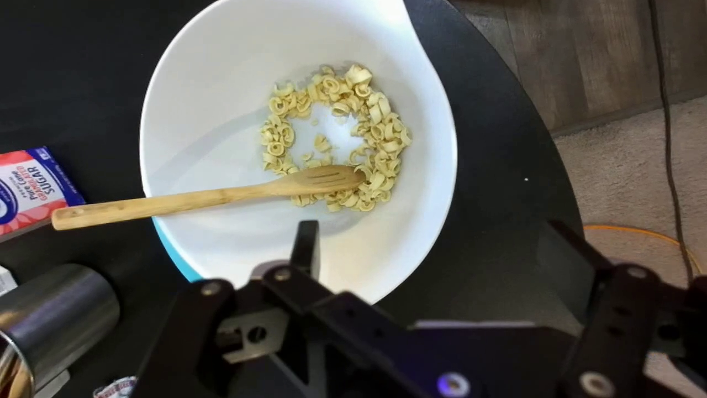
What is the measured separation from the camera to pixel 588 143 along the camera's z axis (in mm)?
1127

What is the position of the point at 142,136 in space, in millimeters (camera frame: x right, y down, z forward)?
(-190, -56, 360)

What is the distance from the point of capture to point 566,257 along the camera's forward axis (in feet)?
0.457

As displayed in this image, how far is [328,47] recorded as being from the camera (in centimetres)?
40.8

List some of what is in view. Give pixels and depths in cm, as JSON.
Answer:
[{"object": "tan wooden spoon", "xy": [221, 197], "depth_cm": 39.3}, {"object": "curled pasta", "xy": [383, 132], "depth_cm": 44.0}]

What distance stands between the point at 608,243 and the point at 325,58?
1.115m

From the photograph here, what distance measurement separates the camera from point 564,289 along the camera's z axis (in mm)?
142

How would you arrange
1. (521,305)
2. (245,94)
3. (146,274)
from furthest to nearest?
(146,274) → (521,305) → (245,94)

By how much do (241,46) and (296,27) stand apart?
5.5 cm

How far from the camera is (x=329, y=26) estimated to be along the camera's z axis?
0.363 m

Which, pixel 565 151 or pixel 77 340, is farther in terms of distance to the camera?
pixel 565 151

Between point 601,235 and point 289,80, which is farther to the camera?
point 601,235

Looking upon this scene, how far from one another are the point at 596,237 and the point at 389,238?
1022mm

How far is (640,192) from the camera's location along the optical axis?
113.8cm

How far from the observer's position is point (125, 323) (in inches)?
24.82

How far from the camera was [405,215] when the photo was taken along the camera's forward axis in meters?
0.415

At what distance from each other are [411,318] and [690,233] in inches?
41.44

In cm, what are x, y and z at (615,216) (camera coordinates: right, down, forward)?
(74.6, 4.9, 116.6)
